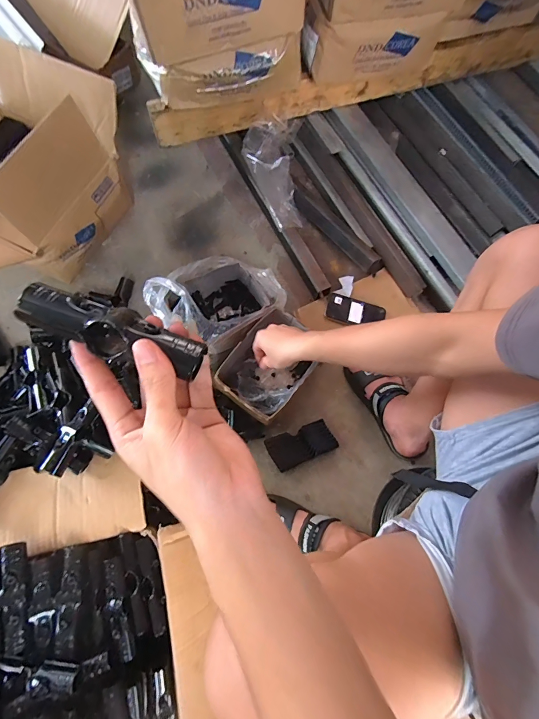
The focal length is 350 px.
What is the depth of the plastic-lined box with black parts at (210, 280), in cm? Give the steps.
Endpoints: (142, 298), (286, 298)
Actual span ~ 31.2 cm
Span in pixels = 286 - 142 = 144 px
Distance from the camera = focal length * actual span / span in pixels = 350 * 31.2 / 144 = 75.8 cm
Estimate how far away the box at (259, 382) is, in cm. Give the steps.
Endpoints: (302, 324), (236, 404)
Actual span ~ 21.8 cm
Span in pixels = sqrt((302 - 236)**2 + (404 - 324)**2) = 104 px
Distance from the camera = focal length * actual span / span in pixels = 350 * 21.8 / 104 = 73.4 cm
